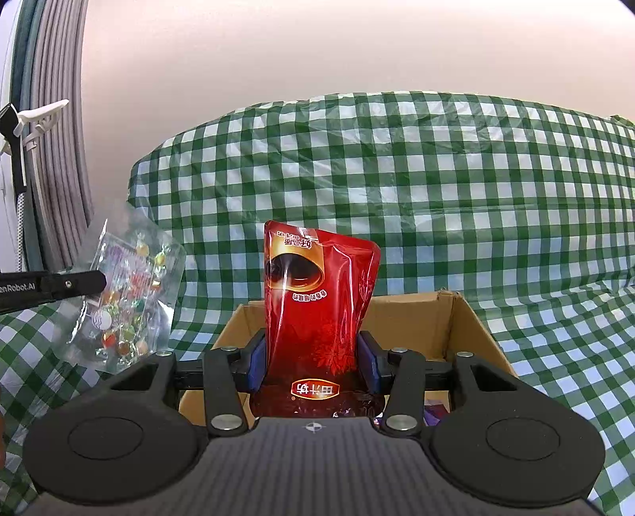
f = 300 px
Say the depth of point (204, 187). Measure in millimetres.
596 mm.
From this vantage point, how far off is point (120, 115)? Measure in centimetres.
75.9 cm.
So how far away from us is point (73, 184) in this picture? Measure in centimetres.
77.5 cm.
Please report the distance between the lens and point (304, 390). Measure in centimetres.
11.0 cm.
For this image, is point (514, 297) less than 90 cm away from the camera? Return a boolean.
True
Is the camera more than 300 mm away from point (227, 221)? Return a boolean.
True
